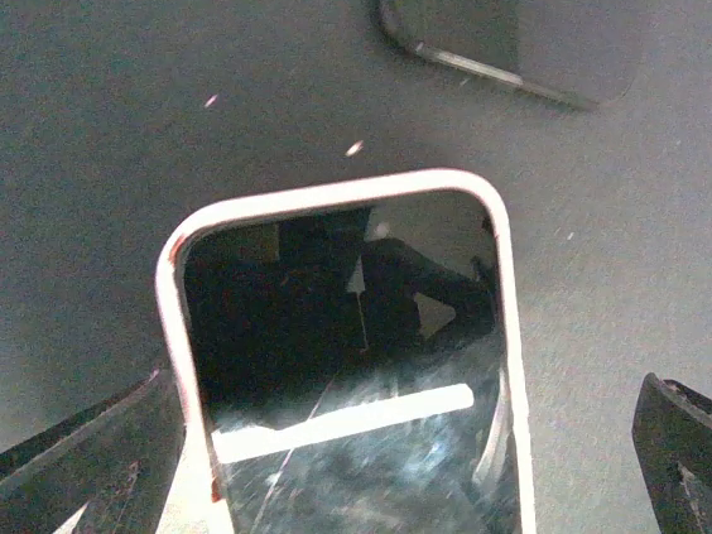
jaws-to-phone seen at (537, 10) translation (millimetres) ... right 30, up 69 and forward 59
